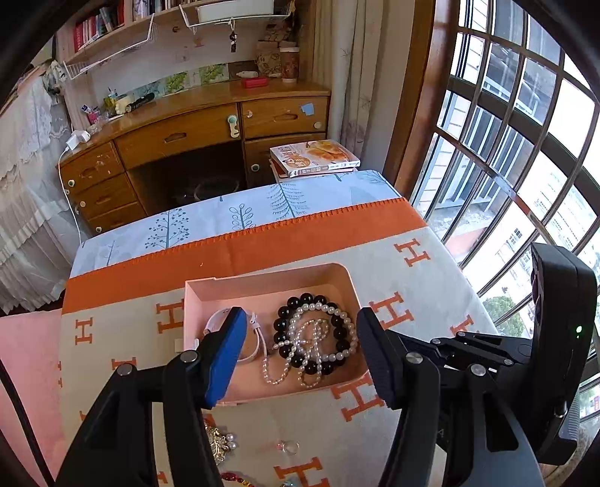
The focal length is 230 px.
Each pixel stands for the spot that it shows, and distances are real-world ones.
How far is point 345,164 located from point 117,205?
3.109ft

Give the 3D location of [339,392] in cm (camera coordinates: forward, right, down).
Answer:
(20.6, 4.2, 14.3)

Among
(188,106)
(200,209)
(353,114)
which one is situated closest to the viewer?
(200,209)

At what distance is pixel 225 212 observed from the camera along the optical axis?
0.37 m

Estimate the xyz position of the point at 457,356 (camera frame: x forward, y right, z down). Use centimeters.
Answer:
(12.6, 11.6, 7.4)

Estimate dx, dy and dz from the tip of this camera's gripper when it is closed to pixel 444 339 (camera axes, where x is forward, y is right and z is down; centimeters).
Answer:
(1.1, 11.1, 3.0)

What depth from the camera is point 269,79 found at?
84.6 cm

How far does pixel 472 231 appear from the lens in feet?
4.27

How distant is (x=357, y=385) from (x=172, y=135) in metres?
0.89

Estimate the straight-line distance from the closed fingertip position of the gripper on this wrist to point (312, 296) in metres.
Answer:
0.14

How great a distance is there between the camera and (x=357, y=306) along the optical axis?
0.22 meters

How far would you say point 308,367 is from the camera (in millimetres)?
211

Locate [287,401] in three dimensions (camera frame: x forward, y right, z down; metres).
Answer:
(0.200, -0.011, 0.149)

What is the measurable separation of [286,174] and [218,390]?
2.068ft

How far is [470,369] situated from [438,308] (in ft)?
0.77

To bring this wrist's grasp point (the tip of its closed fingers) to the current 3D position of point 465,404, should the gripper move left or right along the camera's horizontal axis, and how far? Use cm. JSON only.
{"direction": "right", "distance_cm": 5.9}

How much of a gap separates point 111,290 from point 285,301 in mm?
272

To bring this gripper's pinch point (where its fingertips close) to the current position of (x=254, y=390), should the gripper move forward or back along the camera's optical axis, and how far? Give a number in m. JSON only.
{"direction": "forward", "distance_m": 0.073}

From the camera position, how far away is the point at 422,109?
0.54 metres

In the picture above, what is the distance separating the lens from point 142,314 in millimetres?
249

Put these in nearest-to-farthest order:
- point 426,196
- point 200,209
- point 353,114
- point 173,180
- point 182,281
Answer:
point 182,281 < point 200,209 < point 353,114 < point 426,196 < point 173,180

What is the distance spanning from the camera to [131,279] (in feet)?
0.92

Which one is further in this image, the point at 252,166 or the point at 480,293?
the point at 252,166

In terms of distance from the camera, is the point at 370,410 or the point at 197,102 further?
the point at 197,102

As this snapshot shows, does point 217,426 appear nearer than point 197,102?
Yes

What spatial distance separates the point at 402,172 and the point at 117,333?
903mm

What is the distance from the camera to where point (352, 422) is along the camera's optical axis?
0.606 ft
